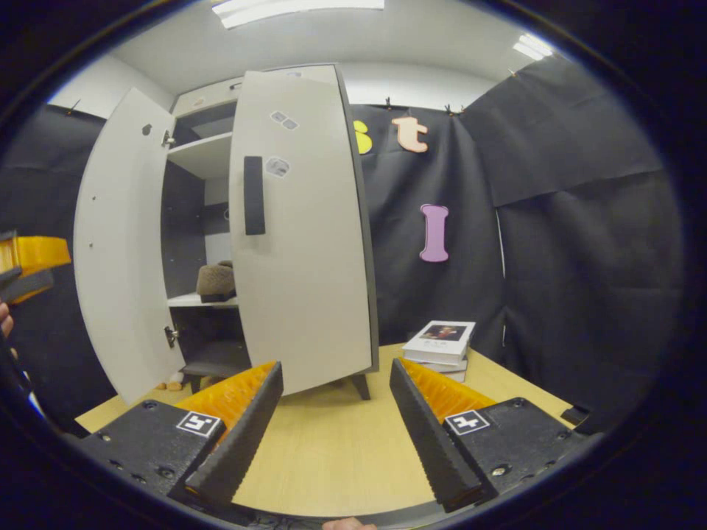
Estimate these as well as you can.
Query: Find the distance between pixel [214, 230] and the camera. In inches, please.
Result: It's 27.8 inches away.
Query: Find the distance between pixel [240, 418] and the camera. In inches, please.
Result: It's 2.9 inches away.
Query: Find the distance between pixel [371, 232] and the camera. In inches, please.
Result: It's 39.6 inches away.
Query: Find the distance between pixel [382, 429] and the camera. In inches, please.
Result: It's 14.3 inches away.
Query: Find the distance between pixel [389, 159] and the camera. In inches, please.
Result: It's 39.5 inches away.
Query: Find the distance between pixel [183, 330] and the camera. In inches, please.
Result: It's 18.6 inches away.
Query: Pixel [311, 250] is how far from pixel [382, 429] (inches)?
Result: ~17.3 inches
